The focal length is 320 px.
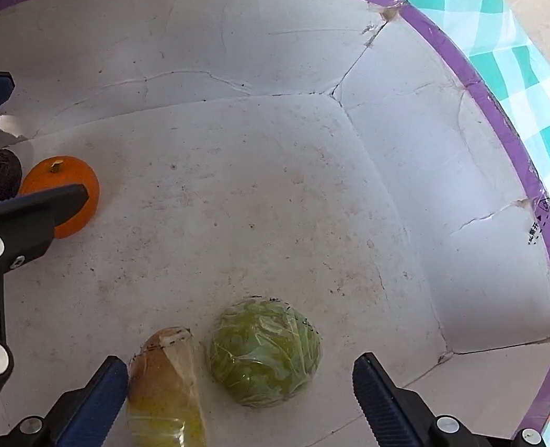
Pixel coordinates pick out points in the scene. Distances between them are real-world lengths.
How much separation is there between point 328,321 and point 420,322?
79mm

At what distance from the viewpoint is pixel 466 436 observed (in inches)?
2.36

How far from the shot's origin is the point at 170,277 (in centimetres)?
16.7

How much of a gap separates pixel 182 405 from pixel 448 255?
203mm

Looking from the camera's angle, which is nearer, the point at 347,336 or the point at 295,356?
the point at 295,356

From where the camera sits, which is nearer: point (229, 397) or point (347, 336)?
point (229, 397)

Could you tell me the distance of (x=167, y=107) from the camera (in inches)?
8.27

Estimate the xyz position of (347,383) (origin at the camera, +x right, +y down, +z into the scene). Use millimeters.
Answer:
(47, 96, 178)

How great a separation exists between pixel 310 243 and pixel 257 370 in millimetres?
95

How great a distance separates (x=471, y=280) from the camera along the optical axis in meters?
0.197

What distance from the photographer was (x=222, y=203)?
0.196 m

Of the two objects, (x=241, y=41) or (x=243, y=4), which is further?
(x=241, y=41)

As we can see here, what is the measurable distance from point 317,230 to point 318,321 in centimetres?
5.9

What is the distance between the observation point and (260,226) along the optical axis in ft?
0.650

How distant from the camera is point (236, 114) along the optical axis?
22.8cm

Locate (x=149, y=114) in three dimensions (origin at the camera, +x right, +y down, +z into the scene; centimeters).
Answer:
(-8.4, -7.9, 20.3)

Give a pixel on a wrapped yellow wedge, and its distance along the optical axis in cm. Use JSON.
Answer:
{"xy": [170, 409], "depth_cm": 9.1}

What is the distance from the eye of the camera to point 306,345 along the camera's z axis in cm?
14.6
